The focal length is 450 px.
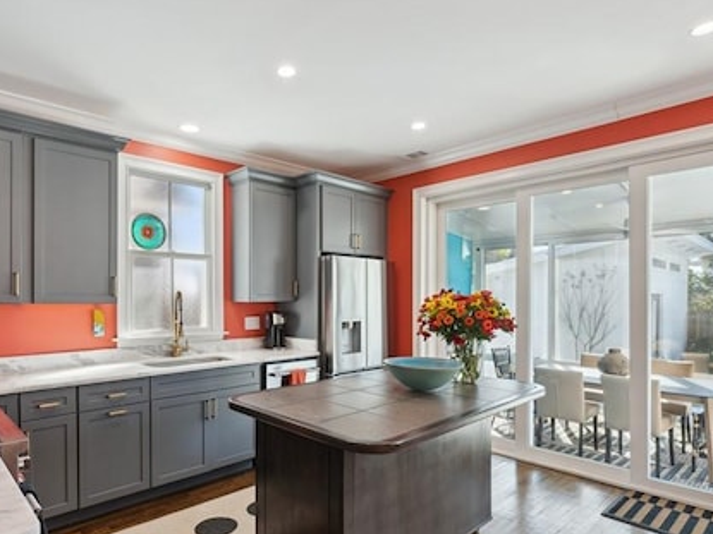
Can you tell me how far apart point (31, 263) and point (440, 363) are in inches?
103

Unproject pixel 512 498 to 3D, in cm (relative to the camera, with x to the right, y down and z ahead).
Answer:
(106, 162, 320)

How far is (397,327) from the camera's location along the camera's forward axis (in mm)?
4791

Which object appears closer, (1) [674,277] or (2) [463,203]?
(1) [674,277]

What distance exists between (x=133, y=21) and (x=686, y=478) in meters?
4.39

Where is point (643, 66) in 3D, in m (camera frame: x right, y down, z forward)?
(1.65, -1.16, 3.00)

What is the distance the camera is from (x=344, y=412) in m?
1.98

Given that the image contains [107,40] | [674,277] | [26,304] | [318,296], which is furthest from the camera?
[318,296]

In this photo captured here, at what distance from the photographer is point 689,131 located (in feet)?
10.9

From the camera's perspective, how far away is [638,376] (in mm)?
3462

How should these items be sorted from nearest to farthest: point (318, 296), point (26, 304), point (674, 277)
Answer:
1. point (26, 304)
2. point (674, 277)
3. point (318, 296)

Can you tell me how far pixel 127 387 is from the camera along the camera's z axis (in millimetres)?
2732

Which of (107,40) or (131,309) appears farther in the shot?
(131,309)

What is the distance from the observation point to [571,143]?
3.82 m

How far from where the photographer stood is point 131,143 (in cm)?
350

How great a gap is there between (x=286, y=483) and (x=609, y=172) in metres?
3.24

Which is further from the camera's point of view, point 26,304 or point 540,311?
point 540,311

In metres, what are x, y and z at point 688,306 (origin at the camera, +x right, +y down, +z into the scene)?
(2.23, 0.29, 3.40)

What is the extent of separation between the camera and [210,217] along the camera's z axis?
405 cm

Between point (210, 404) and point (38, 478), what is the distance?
1.15 meters

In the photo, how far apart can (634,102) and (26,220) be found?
4109mm

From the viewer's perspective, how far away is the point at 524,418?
156 inches

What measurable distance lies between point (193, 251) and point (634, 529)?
12.3 feet
